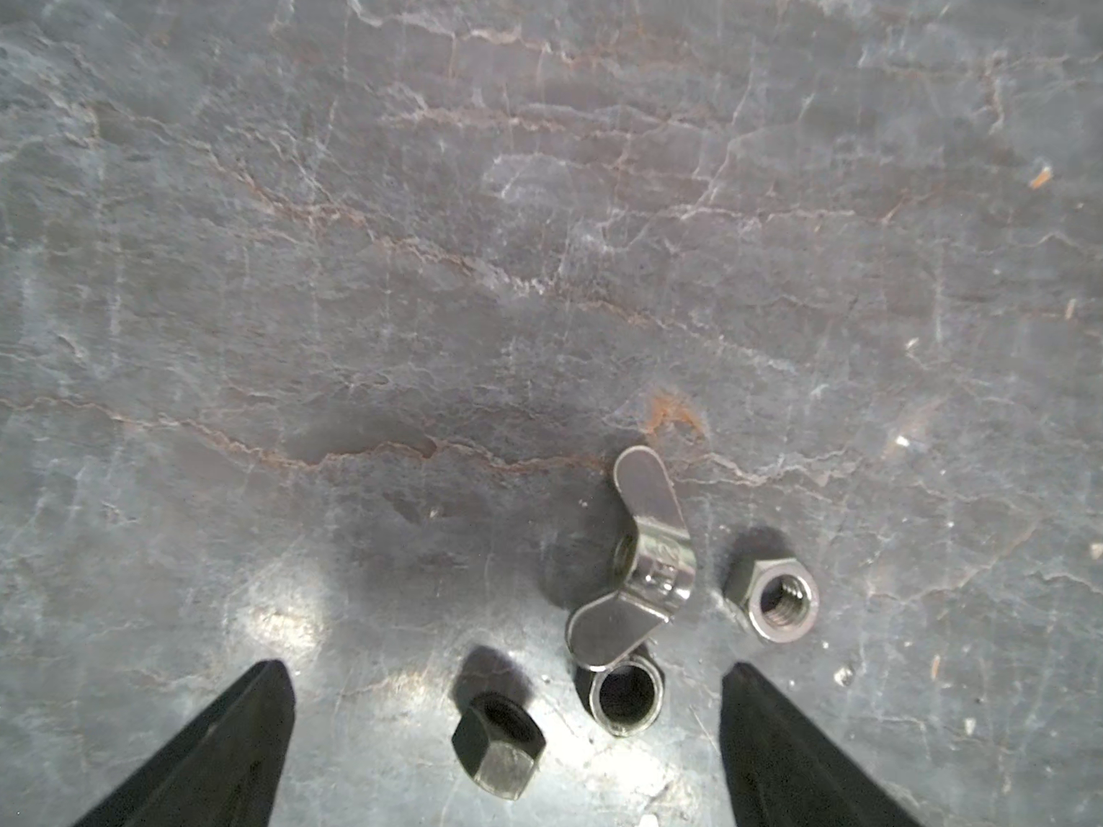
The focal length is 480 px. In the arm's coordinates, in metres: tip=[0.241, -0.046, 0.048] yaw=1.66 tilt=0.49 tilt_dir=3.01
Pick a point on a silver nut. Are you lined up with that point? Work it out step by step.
Silver nut: pixel (772, 589)
Going straight down, the gripper lands at: (478, 615)
Error right in the picture ~ 0.086 m
Error up in the picture ~ 0.004 m
Picture right, in the arm's axes = (cos(yaw), sin(yaw)) = (cos(1.66), sin(1.66)) = (-0.089, 0.996)
Picture up, in the arm's axes = (-sin(yaw), cos(yaw)) = (-0.996, -0.089)
Move = error right * picture right + error up * picture up = 0.086 * (-0.089, 0.996) + 0.004 * (-0.996, -0.089) = (-0.012, 0.085) m
Goal = tip + move = (0.241, -0.046) + (-0.012, 0.085) = (0.229, 0.039) m
Distance to move = sqrt((-0.012)**2 + 0.085**2) = 0.086 m
Lined up (within 0.02 m)? 0.086 >= 0.02, so no
